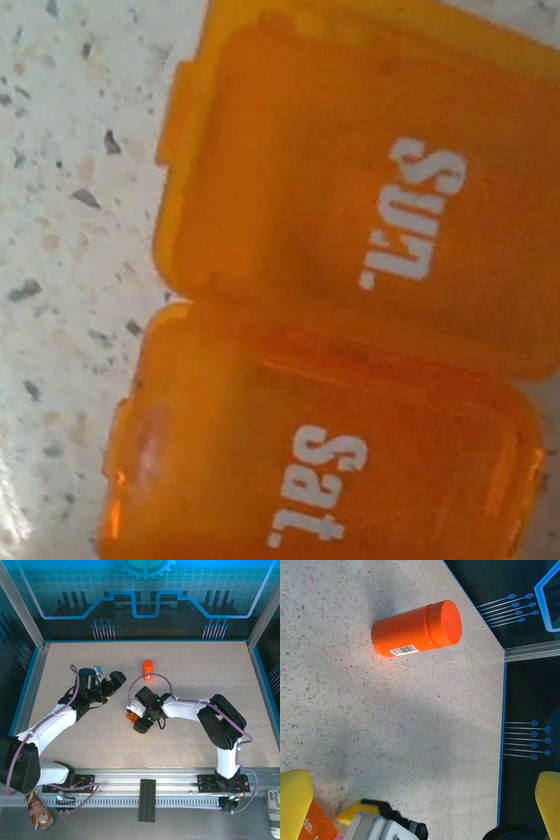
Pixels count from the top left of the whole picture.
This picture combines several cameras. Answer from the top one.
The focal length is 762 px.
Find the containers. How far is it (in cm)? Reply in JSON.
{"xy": [340, 409], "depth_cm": 7.0}
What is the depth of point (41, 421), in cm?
9.7
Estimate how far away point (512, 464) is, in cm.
7.0
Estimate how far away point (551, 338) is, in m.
0.070
